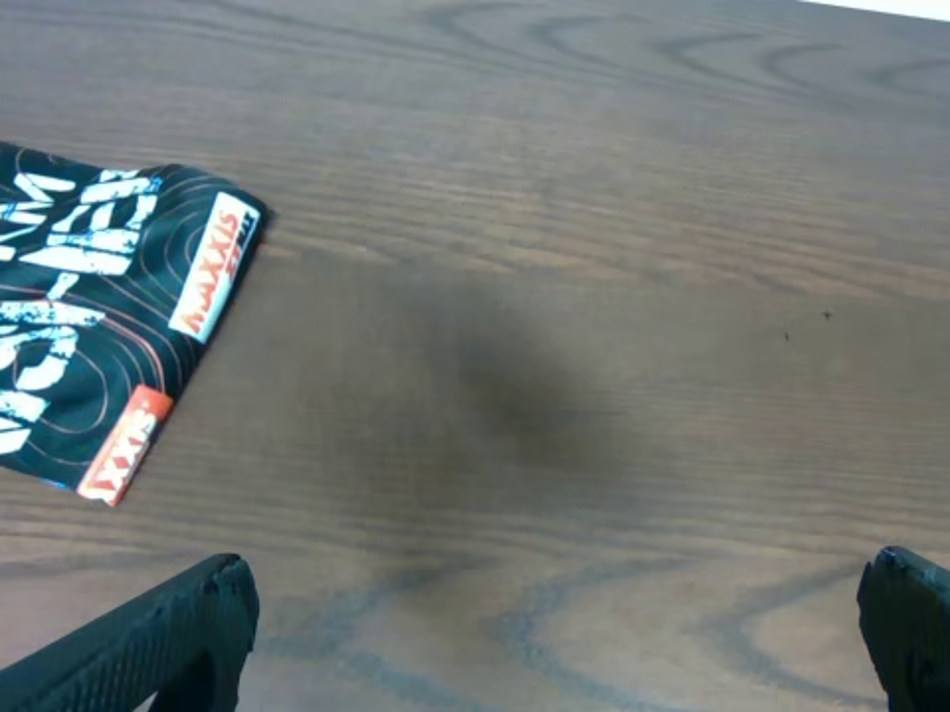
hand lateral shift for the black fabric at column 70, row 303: Left by 251 mm.
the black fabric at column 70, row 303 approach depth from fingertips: 233 mm.
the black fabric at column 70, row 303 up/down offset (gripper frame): Down by 46 mm.
